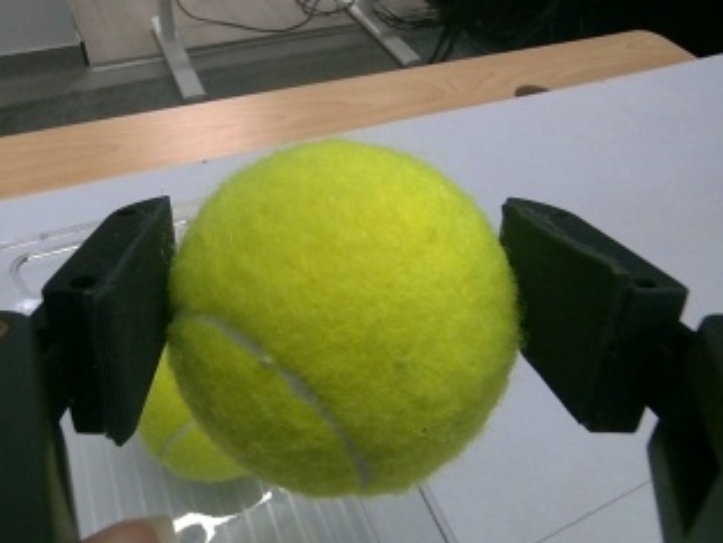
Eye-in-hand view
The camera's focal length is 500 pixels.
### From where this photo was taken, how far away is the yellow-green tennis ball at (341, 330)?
~81 millimeters

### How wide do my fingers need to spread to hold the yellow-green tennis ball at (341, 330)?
~66 millimeters

